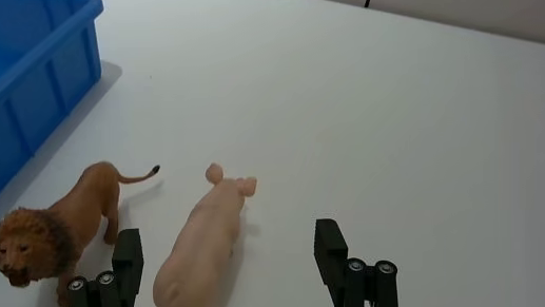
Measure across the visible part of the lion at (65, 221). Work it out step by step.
Real size: about 8.0 cm
Edges: (17, 286), (109, 163)
Apparent size = sqrt((109 - 17)^2 + (286 - 163)^2) = 154 px
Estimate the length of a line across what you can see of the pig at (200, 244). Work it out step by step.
Real size: about 3.1 cm
Edges: (177, 238), (232, 254)
Apparent size = sqrt((232 - 177)^2 + (254 - 238)^2) = 57 px
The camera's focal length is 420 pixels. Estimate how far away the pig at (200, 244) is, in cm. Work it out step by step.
Depth = focal length * real size / apparent size = 420 * 3.1 / 57 = 22.8 cm
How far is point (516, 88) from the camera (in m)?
0.387
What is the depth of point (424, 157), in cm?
31.9
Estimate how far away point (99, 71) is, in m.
0.361
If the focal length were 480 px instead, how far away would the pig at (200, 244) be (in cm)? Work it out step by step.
Depth = focal length * real size / apparent size = 480 * 3.1 / 57 = 26.1 cm
